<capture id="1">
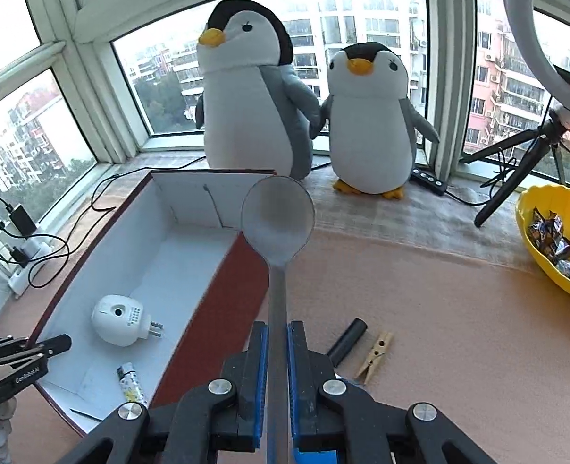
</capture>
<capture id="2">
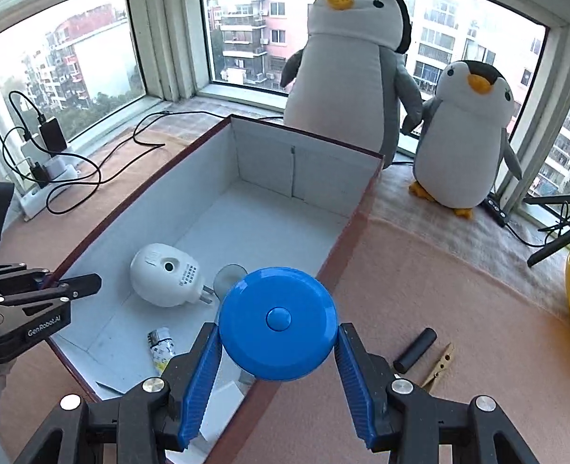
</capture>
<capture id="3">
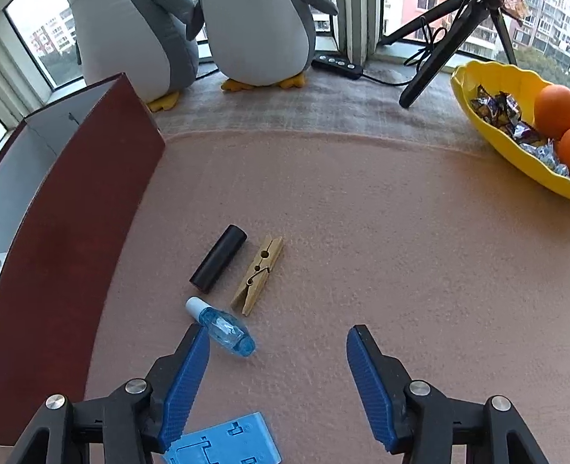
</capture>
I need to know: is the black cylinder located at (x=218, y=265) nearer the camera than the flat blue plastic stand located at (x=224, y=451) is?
No.
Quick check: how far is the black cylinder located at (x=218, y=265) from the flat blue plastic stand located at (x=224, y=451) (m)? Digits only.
0.126
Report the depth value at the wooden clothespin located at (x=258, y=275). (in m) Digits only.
0.193
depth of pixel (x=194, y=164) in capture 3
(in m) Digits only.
0.272
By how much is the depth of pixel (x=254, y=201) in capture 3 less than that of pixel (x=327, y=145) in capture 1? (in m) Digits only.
0.267
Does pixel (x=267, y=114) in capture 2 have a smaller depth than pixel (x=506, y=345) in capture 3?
No.
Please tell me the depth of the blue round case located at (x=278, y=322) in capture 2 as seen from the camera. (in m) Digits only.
0.111
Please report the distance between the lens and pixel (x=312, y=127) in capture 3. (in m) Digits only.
0.280
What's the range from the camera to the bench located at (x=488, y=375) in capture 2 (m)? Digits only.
0.222
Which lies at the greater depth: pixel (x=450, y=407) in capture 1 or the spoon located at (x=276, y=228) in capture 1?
pixel (x=450, y=407) in capture 1
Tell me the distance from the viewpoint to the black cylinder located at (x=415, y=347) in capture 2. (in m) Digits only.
0.236
